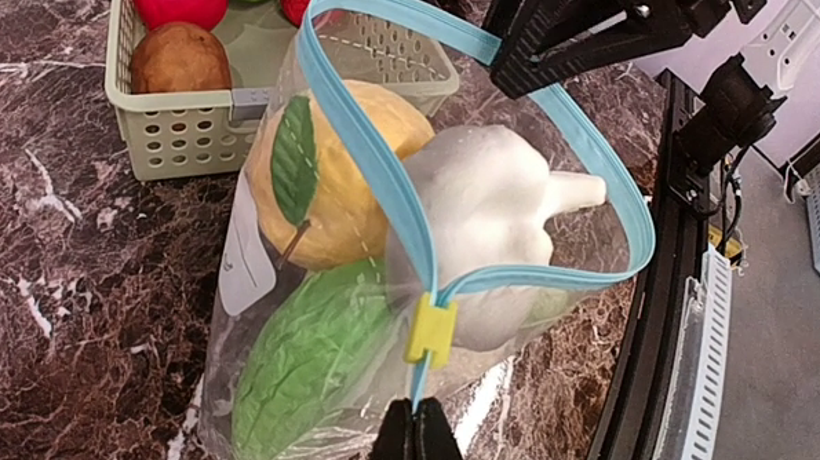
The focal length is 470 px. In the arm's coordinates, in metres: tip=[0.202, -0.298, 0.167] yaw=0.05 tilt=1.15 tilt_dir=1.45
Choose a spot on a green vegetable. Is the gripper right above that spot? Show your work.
Green vegetable: pixel (313, 350)
Spot straight below the gripper: (346, 446)
Error right in the image ≈ -0.017 m
Error up in the image ≈ 0.025 m
Image right, in the arm's axes = (cos(yaw), sin(yaw)) = (cos(0.05), sin(0.05)) = (0.999, 0.050)
Image up, in the arm's axes = (-sin(yaw), cos(yaw)) = (-0.050, 0.999)
Move = error right · image right + error up · image up = -0.017 · (0.999, 0.050) + 0.025 · (-0.050, 0.999) = (-0.018, 0.024) m
New position = tip + move = (0.202, -0.298) + (-0.018, 0.024) = (0.184, -0.274) m
Distance to move = √((-0.018)² + 0.024²) = 0.030 m
Lined up (within 0.02 m)? 0.030 ≥ 0.02, so no
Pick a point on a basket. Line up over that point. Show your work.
Basket: pixel (188, 134)
Spot straight below the gripper: (346, 446)
Error right in the image ≈ -0.091 m
Error up in the image ≈ 0.150 m
Image right, in the arm's axes = (cos(yaw), sin(yaw)) = (cos(0.05), sin(0.05)) = (0.999, 0.050)
Image up, in the arm's axes = (-sin(yaw), cos(yaw)) = (-0.050, 0.999)
Move = error right · image right + error up · image up = -0.091 · (0.999, 0.050) + 0.150 · (-0.050, 0.999) = (-0.098, 0.145) m
New position = tip + move = (0.202, -0.298) + (-0.098, 0.145) = (0.104, -0.153) m
Distance to move = √((-0.098)² + 0.145²) = 0.175 m
Already lined up (within 0.02 m)? 0.175 ≥ 0.02, so no
